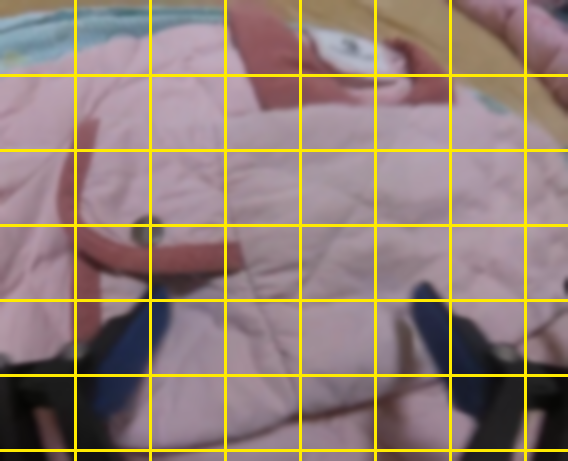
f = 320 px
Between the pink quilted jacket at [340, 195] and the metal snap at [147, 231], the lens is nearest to the metal snap.
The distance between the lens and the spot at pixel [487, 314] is 13.0 cm.
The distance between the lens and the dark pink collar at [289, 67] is 21.4 cm.
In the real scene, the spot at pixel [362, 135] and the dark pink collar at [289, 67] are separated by 9.2 cm, point to point.
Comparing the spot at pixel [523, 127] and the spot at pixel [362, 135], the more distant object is the spot at pixel [523, 127].
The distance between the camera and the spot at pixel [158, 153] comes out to 14.0 cm.
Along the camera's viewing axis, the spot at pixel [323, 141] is 16.0 cm out.
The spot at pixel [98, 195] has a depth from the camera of 11.8 cm.
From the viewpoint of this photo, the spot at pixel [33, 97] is 14.9 cm away.
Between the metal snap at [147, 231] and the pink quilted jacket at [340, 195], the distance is 8.7 cm.
